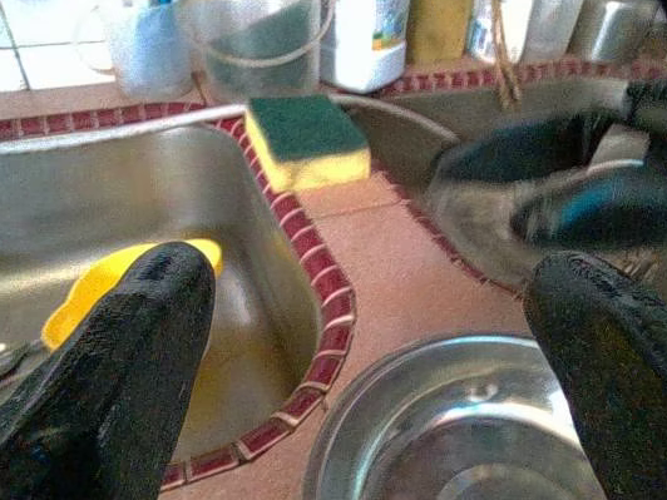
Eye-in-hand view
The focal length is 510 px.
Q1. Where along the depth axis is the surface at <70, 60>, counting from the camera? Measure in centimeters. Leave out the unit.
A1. 45.3

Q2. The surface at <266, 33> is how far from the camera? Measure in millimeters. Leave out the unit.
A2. 389

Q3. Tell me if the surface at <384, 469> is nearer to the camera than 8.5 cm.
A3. Nope.

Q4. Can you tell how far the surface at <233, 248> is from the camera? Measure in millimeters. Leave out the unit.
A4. 454

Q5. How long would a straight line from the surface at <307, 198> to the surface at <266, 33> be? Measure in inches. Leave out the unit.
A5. 6.0

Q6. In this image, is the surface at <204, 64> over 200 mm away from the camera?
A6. Yep.

